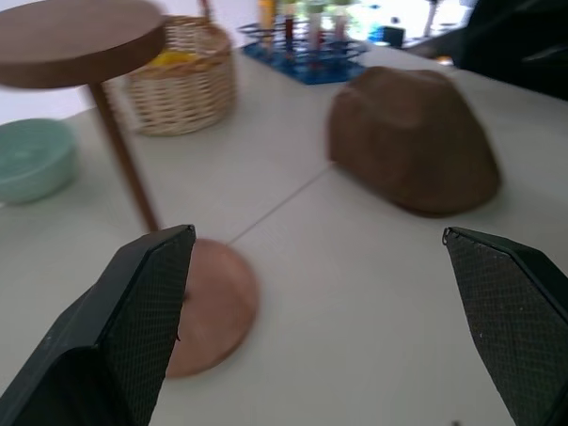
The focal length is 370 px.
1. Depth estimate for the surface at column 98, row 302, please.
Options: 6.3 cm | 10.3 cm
6.3 cm
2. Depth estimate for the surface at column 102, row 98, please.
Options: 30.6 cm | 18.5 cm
18.5 cm
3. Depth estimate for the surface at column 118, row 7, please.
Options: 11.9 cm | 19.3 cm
19.3 cm
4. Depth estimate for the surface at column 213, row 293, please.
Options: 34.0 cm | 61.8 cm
34.0 cm
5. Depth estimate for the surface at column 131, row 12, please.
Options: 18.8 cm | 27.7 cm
18.8 cm
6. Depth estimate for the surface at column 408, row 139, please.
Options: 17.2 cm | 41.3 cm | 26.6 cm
41.3 cm
